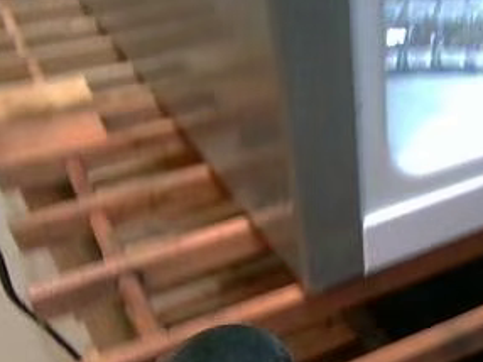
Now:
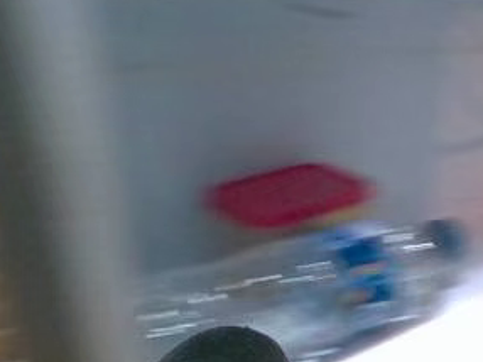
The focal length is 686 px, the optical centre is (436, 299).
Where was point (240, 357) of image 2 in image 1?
on the gripper
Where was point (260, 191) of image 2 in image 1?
out of view
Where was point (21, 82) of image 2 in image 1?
out of view
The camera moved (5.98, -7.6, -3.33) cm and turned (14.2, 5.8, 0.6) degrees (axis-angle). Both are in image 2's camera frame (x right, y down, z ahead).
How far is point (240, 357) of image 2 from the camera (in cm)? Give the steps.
Same point in image 1: it moves with the camera, so can't triangulate
Depth ≈ 8.8 cm
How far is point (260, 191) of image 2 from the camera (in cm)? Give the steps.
Same point in image 1: out of view, so can't triangulate
Depth ≈ 40.1 cm
